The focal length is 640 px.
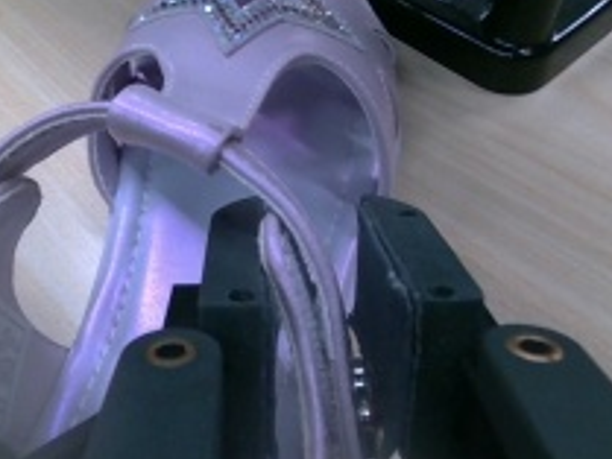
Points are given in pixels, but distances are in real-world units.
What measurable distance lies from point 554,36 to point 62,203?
13.9 centimetres

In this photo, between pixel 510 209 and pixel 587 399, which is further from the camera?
pixel 510 209

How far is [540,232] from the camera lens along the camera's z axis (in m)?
0.154

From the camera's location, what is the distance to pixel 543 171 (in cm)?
16.5

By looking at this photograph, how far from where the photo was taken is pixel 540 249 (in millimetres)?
151

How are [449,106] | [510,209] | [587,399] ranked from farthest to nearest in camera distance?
[449,106] > [510,209] > [587,399]

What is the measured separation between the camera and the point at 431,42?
0.614 ft

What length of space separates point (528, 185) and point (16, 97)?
148 mm

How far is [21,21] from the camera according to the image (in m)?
0.208

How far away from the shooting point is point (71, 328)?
140mm

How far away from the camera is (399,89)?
184 mm

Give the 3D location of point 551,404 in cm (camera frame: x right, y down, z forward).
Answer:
(2.3, 1.6, 6.2)

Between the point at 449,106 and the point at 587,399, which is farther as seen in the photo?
the point at 449,106

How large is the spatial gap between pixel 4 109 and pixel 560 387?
0.567 feet

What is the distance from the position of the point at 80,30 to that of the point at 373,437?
0.173m

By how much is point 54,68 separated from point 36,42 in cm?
1.7

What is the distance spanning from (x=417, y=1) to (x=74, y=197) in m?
0.112

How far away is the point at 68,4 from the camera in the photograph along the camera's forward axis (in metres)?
0.213

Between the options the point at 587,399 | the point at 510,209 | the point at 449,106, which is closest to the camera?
the point at 587,399

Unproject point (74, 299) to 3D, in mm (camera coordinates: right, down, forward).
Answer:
(-54, 16, 145)

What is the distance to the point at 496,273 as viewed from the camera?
5.82 inches

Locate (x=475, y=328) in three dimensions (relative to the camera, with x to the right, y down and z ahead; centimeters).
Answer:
(1.9, 1.1, 7.4)
